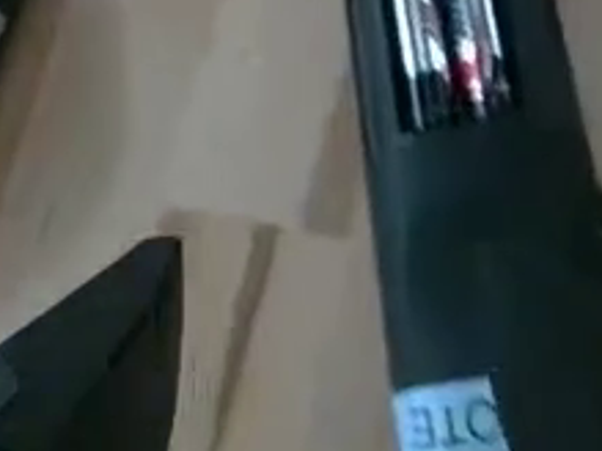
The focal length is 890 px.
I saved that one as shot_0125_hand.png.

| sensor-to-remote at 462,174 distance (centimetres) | 16 |
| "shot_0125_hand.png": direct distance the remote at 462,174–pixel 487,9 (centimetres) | 4 |
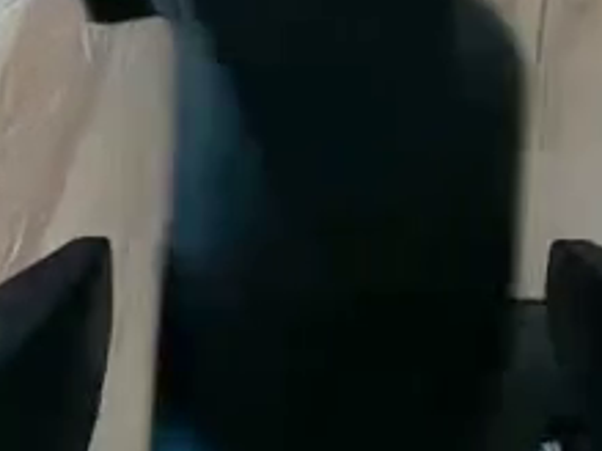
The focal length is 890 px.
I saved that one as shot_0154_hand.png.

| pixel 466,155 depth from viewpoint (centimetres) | 9 |
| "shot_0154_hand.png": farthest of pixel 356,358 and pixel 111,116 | pixel 111,116 |
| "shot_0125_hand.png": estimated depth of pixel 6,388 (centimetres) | 7 |
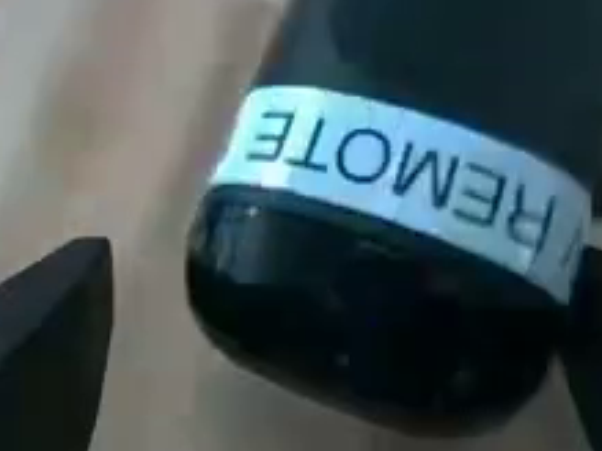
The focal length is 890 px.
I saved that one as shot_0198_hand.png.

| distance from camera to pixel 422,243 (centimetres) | 9 |
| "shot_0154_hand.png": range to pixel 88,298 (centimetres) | 10 |
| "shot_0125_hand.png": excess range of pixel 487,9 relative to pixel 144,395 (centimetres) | 9 |
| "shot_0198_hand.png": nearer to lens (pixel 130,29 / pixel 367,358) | pixel 367,358 |
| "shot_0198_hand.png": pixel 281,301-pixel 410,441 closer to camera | pixel 281,301 |
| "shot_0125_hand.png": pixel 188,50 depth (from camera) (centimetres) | 21 |
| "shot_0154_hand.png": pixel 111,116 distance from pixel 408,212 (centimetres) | 12 |
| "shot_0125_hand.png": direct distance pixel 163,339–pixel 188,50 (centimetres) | 13 |
